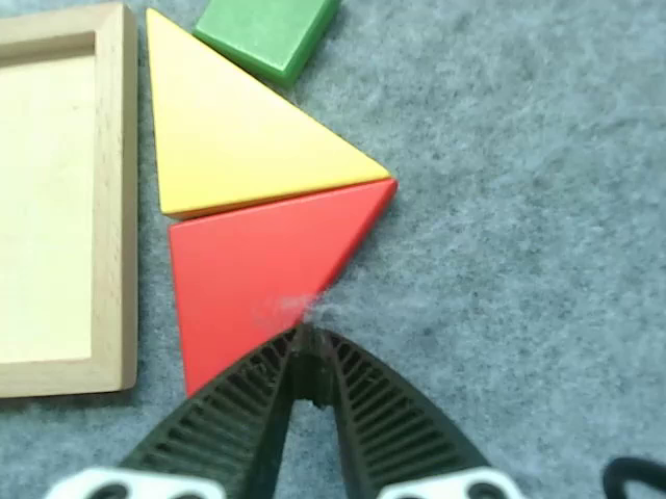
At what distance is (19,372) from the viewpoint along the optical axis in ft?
0.45

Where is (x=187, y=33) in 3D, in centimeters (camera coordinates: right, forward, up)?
(-4.9, 14.7, 6.7)

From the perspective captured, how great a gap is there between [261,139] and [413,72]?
53mm

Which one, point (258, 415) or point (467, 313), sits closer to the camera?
point (258, 415)

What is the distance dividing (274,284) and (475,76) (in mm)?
89

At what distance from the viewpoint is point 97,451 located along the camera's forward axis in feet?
0.46

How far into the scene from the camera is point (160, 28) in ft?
0.48

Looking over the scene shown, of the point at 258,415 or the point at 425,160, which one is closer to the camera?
the point at 258,415

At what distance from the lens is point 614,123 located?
0.14 metres

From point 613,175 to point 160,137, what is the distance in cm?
13.4

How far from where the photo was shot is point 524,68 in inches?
5.69

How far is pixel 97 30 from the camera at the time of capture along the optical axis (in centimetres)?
15.1

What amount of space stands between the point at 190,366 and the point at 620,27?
16.2cm

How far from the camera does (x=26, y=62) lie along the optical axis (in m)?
0.16

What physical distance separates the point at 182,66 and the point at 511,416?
14.1 centimetres

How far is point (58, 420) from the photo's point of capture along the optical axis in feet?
0.47

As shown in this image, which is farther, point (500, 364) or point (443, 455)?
point (500, 364)

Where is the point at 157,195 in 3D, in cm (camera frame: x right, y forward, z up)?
(-6.0, 15.0, 1.7)

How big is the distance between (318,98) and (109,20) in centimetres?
7.2

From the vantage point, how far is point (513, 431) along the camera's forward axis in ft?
0.42

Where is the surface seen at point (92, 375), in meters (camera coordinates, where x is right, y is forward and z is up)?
(-0.073, 0.135, -0.036)
